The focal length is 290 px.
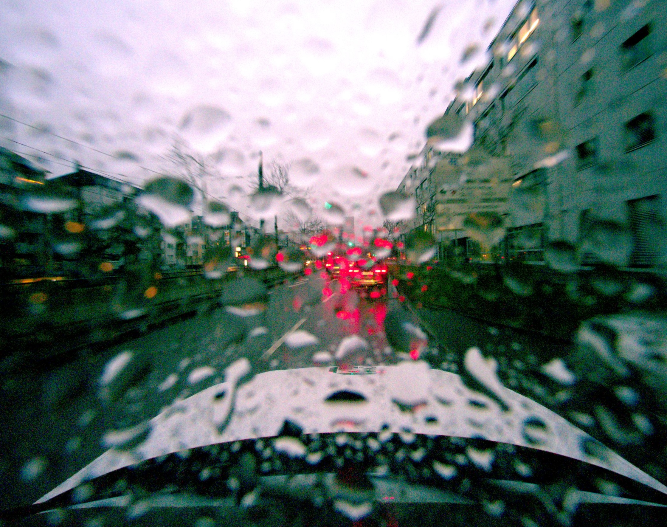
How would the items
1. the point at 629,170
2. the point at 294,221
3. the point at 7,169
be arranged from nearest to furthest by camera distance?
the point at 7,169, the point at 629,170, the point at 294,221

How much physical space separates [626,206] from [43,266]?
57.8m

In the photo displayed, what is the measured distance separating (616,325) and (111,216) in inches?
2162

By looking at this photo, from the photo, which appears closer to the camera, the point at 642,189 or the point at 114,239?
the point at 642,189

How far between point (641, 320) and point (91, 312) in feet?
27.3

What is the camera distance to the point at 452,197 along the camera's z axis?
31.9 feet

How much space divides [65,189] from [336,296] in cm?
5845

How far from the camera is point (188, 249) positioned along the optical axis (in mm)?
74159

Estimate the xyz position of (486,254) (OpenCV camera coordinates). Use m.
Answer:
(14.62, -0.89, 26.71)

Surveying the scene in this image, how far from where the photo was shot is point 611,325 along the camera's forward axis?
244 cm

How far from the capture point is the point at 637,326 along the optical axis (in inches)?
87.1

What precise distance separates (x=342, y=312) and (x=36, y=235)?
48265mm

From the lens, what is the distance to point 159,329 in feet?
21.9

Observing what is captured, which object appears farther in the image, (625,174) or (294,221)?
(294,221)

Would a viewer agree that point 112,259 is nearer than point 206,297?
No

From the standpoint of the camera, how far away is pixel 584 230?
1481 cm

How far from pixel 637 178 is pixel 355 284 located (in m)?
12.9

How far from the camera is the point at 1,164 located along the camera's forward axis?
482cm

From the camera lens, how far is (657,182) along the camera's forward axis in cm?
1081

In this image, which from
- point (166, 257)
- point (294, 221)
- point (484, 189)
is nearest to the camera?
point (484, 189)

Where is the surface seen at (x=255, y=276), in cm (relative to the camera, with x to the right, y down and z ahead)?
(-423, 72, 1630)

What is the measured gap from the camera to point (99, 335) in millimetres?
5993

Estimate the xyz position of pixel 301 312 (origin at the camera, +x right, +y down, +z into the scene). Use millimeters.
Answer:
(-905, 1398, 8491)
